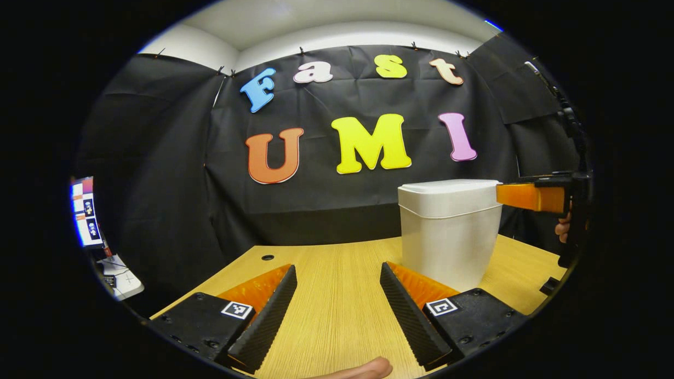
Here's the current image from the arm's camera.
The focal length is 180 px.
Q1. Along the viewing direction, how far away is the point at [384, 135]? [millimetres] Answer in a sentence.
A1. The distance from the camera to the point at [384, 135] is 730 millimetres.

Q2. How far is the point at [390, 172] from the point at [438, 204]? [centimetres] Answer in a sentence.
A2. distance from the point at [390, 172] to the point at [438, 204] is roughly 49.3 centimetres

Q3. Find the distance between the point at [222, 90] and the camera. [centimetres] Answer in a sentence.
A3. The point at [222, 90] sits 70.5 centimetres from the camera.

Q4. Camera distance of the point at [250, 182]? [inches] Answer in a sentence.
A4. The camera is separated from the point at [250, 182] by 28.7 inches.

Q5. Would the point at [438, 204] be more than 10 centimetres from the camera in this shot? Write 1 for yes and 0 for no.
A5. 1

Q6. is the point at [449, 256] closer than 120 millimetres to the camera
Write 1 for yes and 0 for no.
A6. 0

